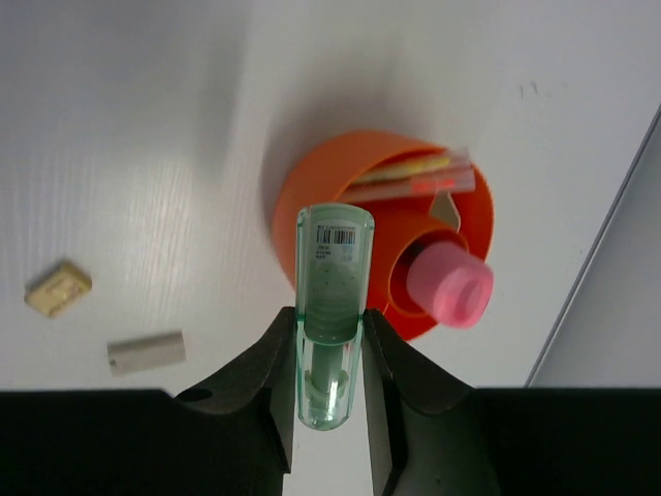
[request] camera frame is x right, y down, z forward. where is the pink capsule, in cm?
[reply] (5.9, 1.9, 21.8)
